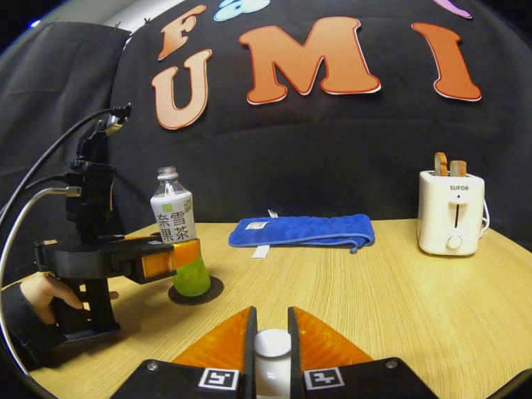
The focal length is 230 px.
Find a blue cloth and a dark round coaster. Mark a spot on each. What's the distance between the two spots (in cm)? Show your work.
Blue cloth: pixel (321, 231), depth ~ 47.5 cm
Dark round coaster: pixel (184, 300), depth ~ 28.5 cm
Gap across the image ~ 25.3 cm
Depth gap = 47.5 - 28.5 = 19.0 cm
Total distance = sqrt(gap across the image**2 + depth gap**2) = sqrt(25.3**2 + 19.0**2) = 31.6 cm
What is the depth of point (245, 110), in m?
0.578
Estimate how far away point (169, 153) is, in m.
0.718
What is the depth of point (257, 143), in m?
0.603
